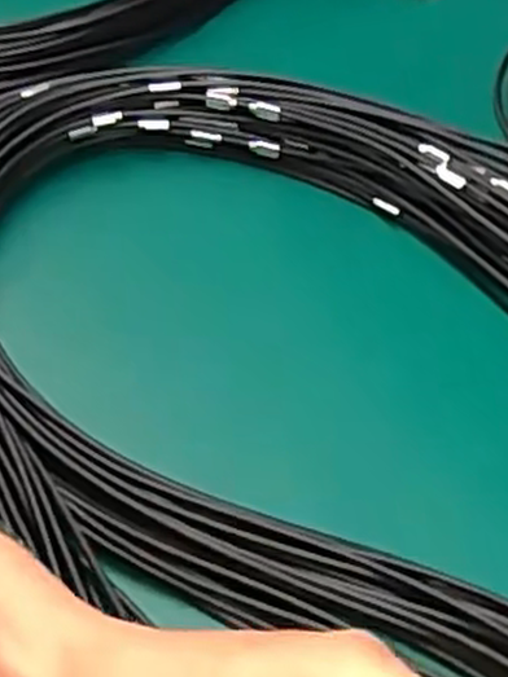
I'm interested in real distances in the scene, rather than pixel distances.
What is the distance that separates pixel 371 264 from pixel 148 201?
0.135 m

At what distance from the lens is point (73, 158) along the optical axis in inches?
21.80

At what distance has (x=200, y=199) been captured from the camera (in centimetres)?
56.8

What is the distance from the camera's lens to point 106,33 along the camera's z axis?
23.36 inches

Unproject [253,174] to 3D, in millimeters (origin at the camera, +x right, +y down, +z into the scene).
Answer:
(0, -95, 559)

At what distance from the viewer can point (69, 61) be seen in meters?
0.585

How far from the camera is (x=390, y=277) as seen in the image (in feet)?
1.774

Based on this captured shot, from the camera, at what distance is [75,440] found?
41.3 cm

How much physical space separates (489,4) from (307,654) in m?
0.567

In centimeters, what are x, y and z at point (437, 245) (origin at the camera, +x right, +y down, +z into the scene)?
(9.5, -5.0, 52.0)

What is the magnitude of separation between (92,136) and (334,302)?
0.547ft

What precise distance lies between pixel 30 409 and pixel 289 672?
0.216 m

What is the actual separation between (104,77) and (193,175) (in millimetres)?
77

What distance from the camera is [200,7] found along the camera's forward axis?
2.083 feet

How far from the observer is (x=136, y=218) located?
0.575m

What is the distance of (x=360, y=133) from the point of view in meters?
0.516

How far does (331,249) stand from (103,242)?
13.5 centimetres

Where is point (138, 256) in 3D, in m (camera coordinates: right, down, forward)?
(-0.070, -0.049, 0.581)
